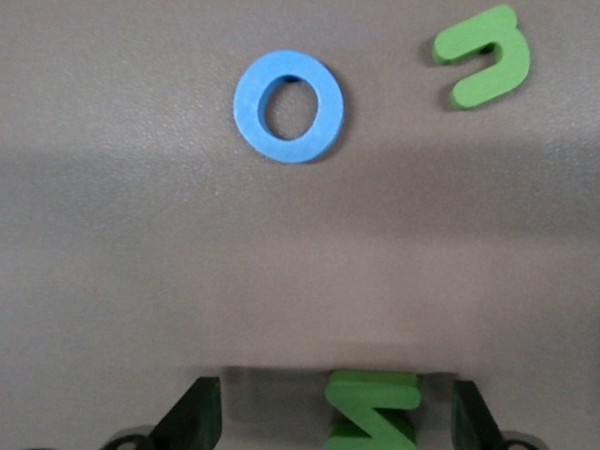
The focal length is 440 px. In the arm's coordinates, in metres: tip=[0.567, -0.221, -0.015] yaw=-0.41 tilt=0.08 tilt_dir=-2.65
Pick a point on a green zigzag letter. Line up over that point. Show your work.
Green zigzag letter: at (372, 399)
Spot straight below the gripper: (336, 405)
Gap right in the picture ≈ 0.014 m
Gap up in the picture ≈ 0.013 m
Picture right, in the arm's axes = (cos(yaw), sin(yaw)) = (cos(-0.41), sin(-0.41)) = (0.917, -0.399)
Picture up, in the arm's axes = (-sin(yaw), cos(yaw)) = (0.399, 0.917)
Move = gap right × picture right + gap up × picture up = 0.014 × (0.917, -0.399) + 0.013 × (0.399, 0.917) = (0.018, 0.006) m
New position = tip + move = (0.567, -0.221) + (0.018, 0.006) = (0.585, -0.215) m
Distance to move = √(0.018² + 0.006²) = 0.019 m
Lined up before the move (within 0.02 m)? 0.019 < 0.02, so yes
